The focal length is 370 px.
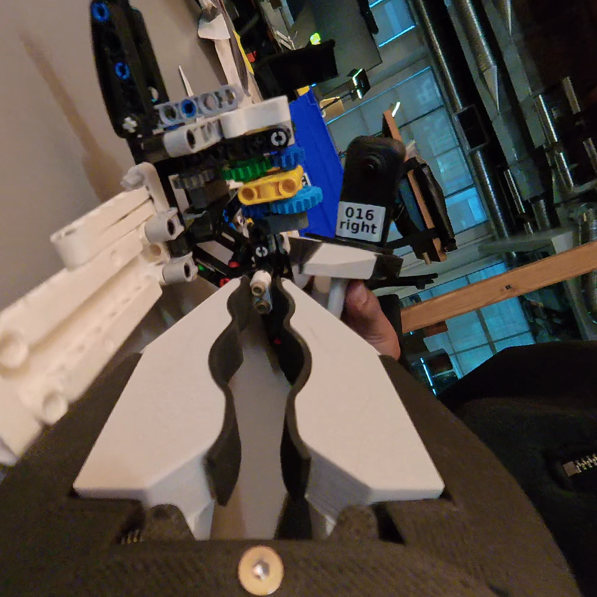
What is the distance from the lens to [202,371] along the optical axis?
0.282ft

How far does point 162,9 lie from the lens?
0.380 meters

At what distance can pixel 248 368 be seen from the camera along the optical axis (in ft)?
0.815

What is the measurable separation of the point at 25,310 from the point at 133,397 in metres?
0.036

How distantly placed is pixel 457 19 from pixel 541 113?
5.997 ft

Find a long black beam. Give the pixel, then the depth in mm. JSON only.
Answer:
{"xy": [111, 31], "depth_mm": 124}

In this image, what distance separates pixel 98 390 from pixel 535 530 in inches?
3.37

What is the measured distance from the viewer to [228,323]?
10.3 cm

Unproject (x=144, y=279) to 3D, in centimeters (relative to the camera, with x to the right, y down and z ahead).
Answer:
(-5.6, -0.6, 12.7)

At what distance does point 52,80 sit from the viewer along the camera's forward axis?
0.545ft

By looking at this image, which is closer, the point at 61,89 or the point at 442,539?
the point at 442,539

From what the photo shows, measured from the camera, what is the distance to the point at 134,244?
4.83 inches

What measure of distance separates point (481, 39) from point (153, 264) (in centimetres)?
591.0

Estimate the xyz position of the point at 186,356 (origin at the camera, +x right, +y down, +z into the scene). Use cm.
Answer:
(-2.9, 1.5, 9.1)

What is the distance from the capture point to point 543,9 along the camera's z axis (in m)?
4.141

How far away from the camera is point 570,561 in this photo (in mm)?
201
